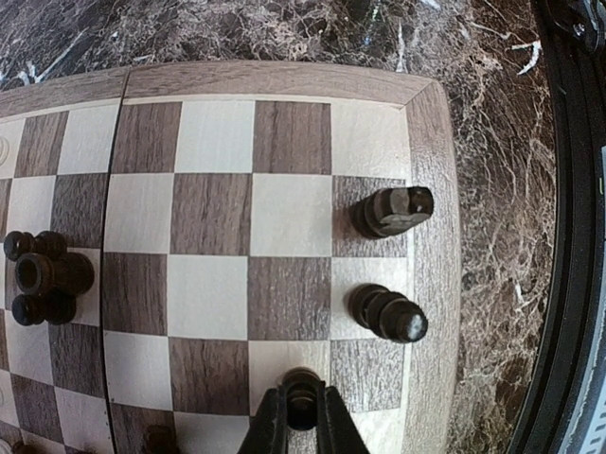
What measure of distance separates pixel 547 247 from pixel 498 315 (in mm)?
54

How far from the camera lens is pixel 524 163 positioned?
0.156 meters

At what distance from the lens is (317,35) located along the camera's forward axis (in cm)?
15.6

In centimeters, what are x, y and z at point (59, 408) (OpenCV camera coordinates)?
(-10.4, 7.9, 10.1)

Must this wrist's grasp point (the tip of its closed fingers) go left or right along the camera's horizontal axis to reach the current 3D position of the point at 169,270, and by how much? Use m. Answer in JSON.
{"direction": "left", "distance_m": 0.048}

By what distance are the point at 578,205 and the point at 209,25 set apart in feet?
0.828

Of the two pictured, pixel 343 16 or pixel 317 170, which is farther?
pixel 343 16

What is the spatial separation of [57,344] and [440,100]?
19.7cm

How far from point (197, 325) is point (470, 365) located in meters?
0.133

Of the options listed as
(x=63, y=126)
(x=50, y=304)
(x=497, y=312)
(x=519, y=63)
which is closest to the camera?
(x=50, y=304)

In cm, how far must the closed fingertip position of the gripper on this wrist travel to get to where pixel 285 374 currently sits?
2.0

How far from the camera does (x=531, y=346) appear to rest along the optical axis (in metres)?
0.144

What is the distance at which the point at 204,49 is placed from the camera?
15.1cm

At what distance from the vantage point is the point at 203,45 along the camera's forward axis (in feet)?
0.496

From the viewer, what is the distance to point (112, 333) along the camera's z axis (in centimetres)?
10.7

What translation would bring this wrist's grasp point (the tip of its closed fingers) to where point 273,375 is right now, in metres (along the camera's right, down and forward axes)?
(-0.010, 0.000, 0.018)

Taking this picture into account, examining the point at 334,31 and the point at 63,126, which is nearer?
the point at 63,126

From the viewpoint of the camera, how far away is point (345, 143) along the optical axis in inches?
4.82

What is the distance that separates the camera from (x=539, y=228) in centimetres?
15.2

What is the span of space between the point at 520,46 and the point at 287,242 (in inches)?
8.57

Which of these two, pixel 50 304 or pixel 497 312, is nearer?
pixel 50 304

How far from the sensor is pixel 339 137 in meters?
0.122

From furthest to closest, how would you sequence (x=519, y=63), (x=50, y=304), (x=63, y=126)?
1. (x=519, y=63)
2. (x=63, y=126)
3. (x=50, y=304)

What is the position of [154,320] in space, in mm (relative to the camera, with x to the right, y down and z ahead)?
(-52, 34, 110)

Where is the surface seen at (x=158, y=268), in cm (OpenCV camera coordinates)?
(-5.0, 1.5, 11.2)

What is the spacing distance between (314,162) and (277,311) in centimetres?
5.7

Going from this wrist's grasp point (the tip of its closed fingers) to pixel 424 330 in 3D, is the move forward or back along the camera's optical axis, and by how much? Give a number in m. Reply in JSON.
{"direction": "back", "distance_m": 0.018}
